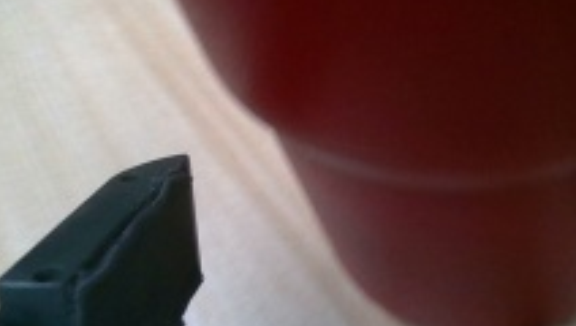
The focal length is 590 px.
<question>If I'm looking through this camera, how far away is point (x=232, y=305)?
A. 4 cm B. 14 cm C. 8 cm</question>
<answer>B</answer>
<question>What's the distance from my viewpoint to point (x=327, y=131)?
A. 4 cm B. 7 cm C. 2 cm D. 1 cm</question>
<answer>B</answer>
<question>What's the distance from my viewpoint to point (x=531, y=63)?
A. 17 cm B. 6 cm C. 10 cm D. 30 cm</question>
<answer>B</answer>
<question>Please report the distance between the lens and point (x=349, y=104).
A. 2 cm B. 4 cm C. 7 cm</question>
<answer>C</answer>
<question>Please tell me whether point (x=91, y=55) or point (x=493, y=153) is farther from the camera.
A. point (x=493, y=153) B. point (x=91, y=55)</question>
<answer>B</answer>
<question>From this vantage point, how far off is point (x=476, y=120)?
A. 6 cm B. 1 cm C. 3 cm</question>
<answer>A</answer>
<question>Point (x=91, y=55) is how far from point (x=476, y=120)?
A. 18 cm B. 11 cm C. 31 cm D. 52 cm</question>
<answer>A</answer>
